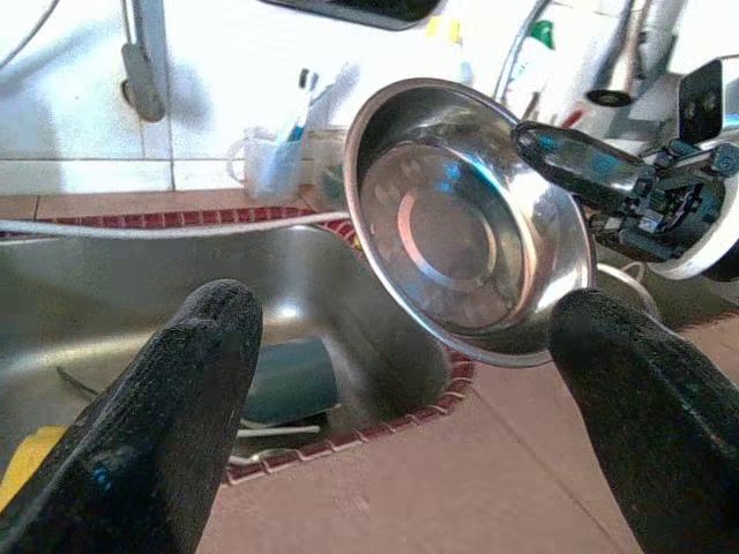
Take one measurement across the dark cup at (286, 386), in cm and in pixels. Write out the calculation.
True span ≈ 7.7 cm
Edges: (279, 343), (293, 422)
Span in the image = √((293 − 279)² + (422 − 343)²) = 80 px
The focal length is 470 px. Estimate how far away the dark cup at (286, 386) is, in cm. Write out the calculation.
Distance from the camera = focal length × true span / span in the image = 470 × 7.7 / 80 = 45.2 cm
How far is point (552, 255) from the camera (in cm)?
24.5
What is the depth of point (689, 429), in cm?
6.3
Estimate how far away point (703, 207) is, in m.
0.23
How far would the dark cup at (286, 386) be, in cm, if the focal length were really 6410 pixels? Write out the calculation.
Distance from the camera = focal length × true span / span in the image = 6410 × 7.7 / 80 = 617.0 cm
